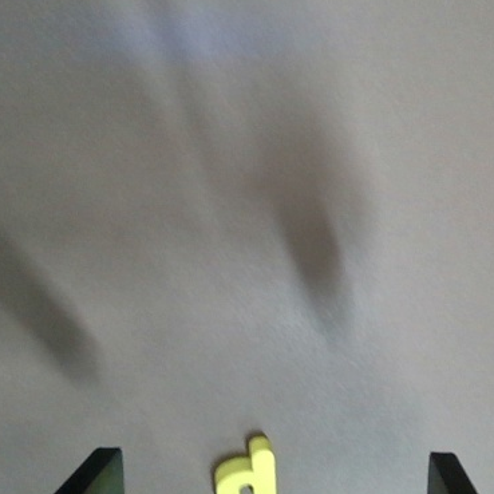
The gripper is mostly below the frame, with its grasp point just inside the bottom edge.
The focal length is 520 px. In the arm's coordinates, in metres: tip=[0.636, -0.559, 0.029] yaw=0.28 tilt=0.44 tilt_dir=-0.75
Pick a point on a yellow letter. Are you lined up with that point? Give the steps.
Yellow letter: pixel (253, 469)
Spot straight below the gripper: (258, 403)
Offset right in the image: about -0.005 m
Offset up in the image: about -0.024 m
Image right, in the arm's axes = (cos(yaw), sin(yaw)) = (cos(0.28), sin(0.28)) = (0.961, 0.276)
Image up, in the arm's axes = (-sin(yaw), cos(yaw)) = (-0.276, 0.961)
Move = offset right * image right + offset up * image up = -0.005 * (0.961, 0.276) + (-0.024) * (-0.276, 0.961) = (0.002, -0.024) m
New position = tip + move = (0.636, -0.559) + (0.002, -0.024) = (0.638, -0.583) m
Distance to move = sqrt(0.002^2 + (-0.024)^2) = 0.024 m
Lined up (within 0.02 m)? 0.024 >= 0.02, so no
